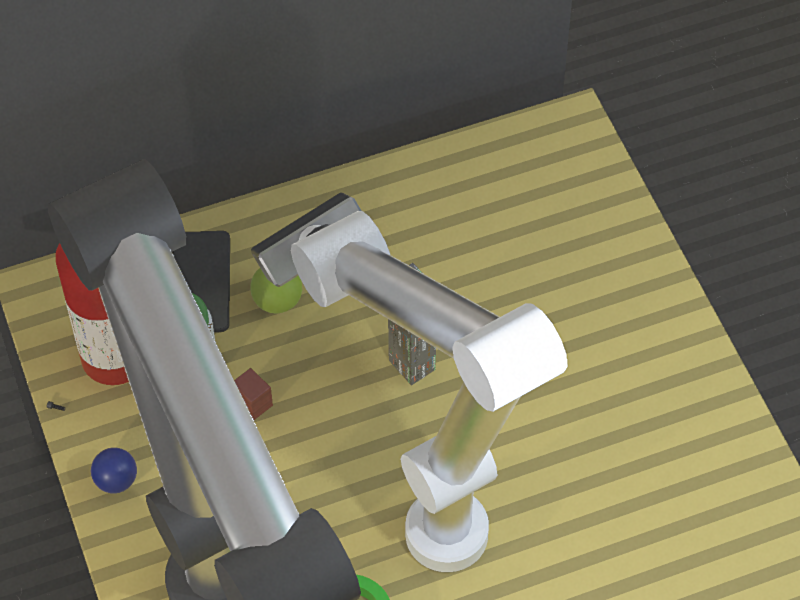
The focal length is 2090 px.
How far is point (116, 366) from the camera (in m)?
2.64
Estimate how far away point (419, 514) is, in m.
2.54
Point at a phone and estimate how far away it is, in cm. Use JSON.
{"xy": [208, 272], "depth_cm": 276.2}
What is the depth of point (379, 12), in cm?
280.5
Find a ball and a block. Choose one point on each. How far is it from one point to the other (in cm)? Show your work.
Ball: pixel (113, 470), depth ≈ 255.1 cm
Block: pixel (254, 392), depth ≈ 261.5 cm
Offset across the image ≈ 19.1 cm
Depth offset = 261.5 - 255.1 = 6.4 cm
Total distance = √(offset across the image² + depth offset²) = √(19.1² + 6.4²) = 20.1 cm
